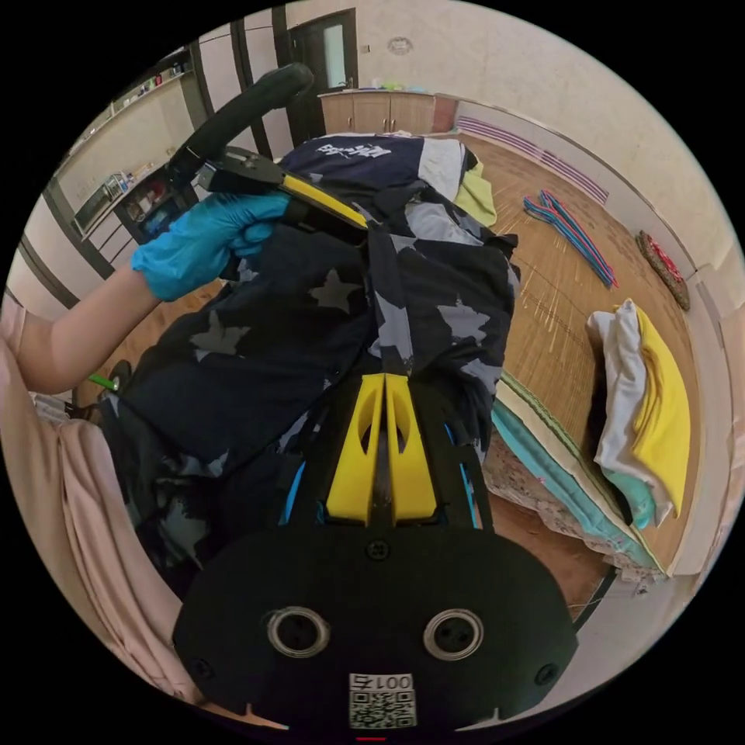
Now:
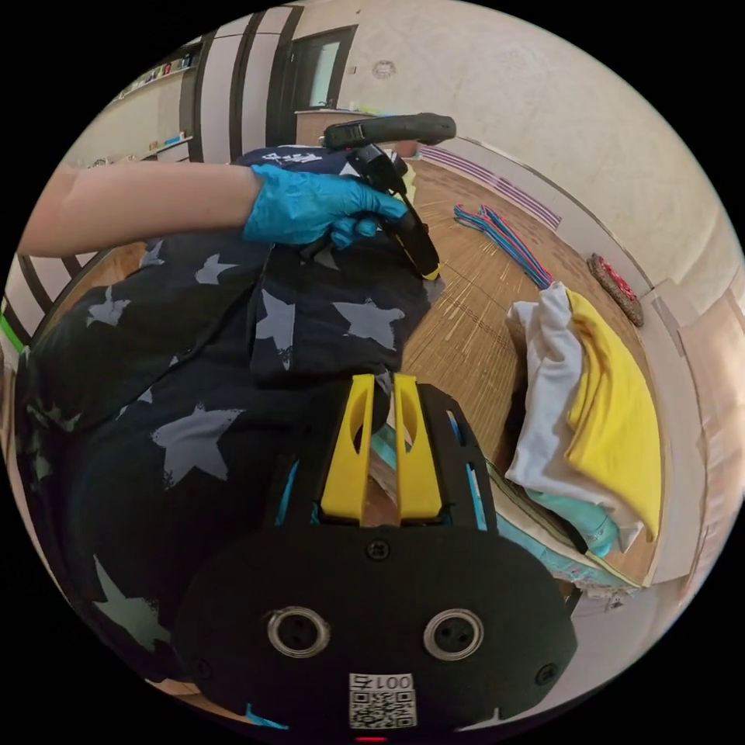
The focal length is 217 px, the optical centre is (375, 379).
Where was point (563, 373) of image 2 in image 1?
[632, 390]
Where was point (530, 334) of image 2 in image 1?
[607, 346]
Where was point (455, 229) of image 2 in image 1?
[529, 225]
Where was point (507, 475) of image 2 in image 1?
[595, 459]
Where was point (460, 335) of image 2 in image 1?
[557, 346]
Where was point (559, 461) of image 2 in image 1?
[626, 452]
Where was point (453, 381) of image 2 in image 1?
[557, 388]
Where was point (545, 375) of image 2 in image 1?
[622, 390]
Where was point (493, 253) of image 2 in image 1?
[565, 249]
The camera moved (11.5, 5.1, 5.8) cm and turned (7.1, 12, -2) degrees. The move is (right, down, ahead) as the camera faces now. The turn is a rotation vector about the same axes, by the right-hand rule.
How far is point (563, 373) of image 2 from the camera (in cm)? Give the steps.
Match in image 1: (632, 390)
Lens distortion: too large to triangulate
Depth by eye ≈ 14.8 cm
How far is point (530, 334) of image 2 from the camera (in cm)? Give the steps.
Match in image 1: (607, 346)
Lens distortion: too large to triangulate
Depth by eye ≈ 24.3 cm
